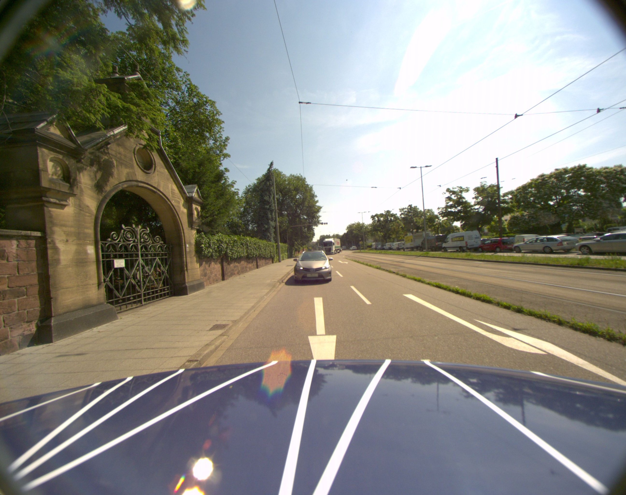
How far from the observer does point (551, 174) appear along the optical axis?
42.2m

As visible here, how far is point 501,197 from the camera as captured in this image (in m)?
26.8

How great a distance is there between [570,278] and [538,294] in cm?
372

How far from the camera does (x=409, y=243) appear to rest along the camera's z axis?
44.3 metres

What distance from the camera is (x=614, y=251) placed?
46.6ft

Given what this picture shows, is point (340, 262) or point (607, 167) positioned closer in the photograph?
point (340, 262)

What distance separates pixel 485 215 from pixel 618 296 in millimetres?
27200

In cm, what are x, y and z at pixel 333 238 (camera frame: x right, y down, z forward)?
(464, -285, 5406)

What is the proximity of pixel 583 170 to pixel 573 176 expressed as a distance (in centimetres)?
131

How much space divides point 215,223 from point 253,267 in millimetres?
7562

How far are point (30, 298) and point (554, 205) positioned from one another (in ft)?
202

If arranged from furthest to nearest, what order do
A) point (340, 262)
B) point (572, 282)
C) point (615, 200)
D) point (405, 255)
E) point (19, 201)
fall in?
point (615, 200) → point (405, 255) → point (340, 262) → point (572, 282) → point (19, 201)

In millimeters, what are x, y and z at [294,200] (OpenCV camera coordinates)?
(-3645, -9316, 41159)

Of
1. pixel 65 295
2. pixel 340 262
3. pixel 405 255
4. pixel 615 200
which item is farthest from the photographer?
pixel 615 200

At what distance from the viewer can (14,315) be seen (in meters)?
3.47

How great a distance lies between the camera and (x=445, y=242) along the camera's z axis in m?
31.8

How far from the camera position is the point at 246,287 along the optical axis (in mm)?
9604

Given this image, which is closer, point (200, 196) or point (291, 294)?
point (291, 294)

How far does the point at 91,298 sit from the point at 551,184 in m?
60.1

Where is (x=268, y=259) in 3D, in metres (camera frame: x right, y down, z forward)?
(-4.70, 0.96, 22.40)

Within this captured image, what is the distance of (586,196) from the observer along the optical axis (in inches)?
1442

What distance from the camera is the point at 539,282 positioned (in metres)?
7.95
